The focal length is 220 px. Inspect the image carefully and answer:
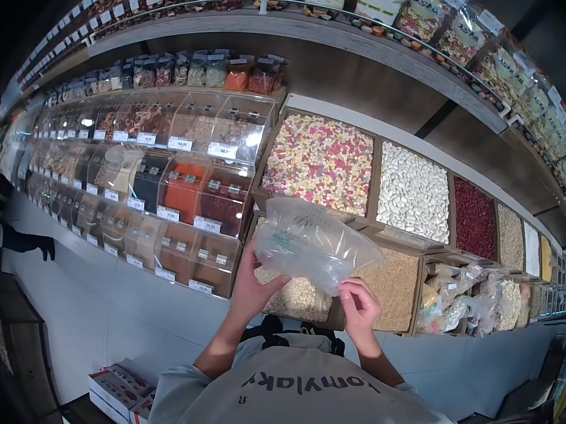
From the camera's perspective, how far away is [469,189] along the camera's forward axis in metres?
0.650

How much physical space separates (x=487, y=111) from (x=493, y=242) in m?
0.675

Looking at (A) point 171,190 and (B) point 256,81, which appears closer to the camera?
(B) point 256,81

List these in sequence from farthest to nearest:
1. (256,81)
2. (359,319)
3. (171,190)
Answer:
(171,190) > (256,81) > (359,319)

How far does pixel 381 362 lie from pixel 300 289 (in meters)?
0.366

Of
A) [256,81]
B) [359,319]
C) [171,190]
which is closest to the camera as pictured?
[359,319]

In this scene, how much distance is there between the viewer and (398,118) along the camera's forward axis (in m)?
0.701

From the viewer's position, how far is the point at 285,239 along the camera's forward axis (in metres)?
0.349

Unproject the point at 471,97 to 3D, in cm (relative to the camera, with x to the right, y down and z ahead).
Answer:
(38.8, -25.8, 27.8)

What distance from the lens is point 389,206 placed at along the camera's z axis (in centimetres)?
58.6

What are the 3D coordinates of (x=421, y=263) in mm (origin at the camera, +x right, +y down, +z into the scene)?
(560, 202, 729)

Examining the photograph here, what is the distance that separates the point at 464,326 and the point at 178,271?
130.3cm

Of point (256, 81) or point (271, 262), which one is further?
point (256, 81)

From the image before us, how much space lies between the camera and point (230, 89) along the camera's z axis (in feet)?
2.200

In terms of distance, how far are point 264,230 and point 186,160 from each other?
551 millimetres

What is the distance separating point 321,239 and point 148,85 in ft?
3.006

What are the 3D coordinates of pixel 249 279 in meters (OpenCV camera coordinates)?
(-0.060, 0.119, 0.369)

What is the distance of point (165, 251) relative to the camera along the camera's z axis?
2.532ft

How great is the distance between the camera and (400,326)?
0.651 m

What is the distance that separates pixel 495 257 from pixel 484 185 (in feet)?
4.852

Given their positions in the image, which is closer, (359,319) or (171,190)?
(359,319)

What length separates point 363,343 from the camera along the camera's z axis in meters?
0.337

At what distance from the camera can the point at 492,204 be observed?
0.650 m
